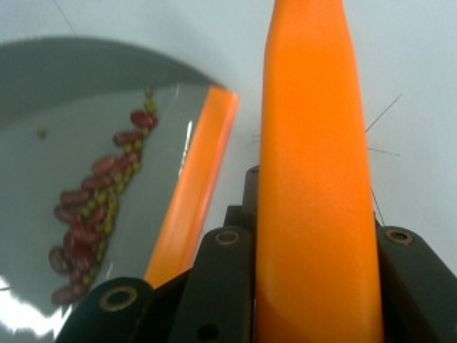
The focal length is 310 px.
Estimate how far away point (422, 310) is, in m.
0.053
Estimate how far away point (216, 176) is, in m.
0.160
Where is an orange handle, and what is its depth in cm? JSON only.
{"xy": [319, 289], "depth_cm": 6.4}
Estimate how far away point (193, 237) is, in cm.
14.5
